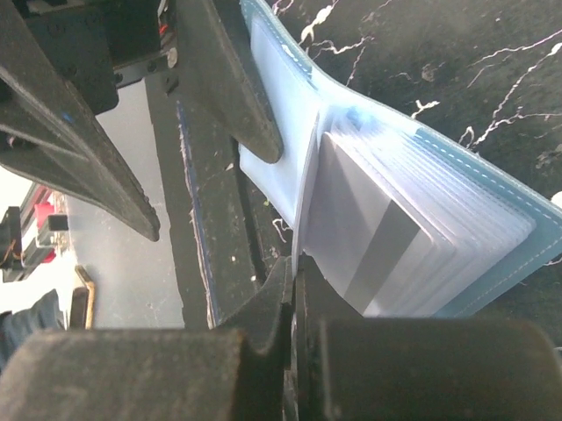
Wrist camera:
The distance between the lens and the credit cards at (x=367, y=237) is 132 millimetres.
Point (x=2, y=55) lies at a distance from the credit cards at (x=367, y=237) of about 128 millimetres.
Point (x=2, y=55) appears at a camera distance of 119 millimetres.
In the real scene, point (x=304, y=44) and point (x=250, y=312) are separated by 219 millimetres, point to point.
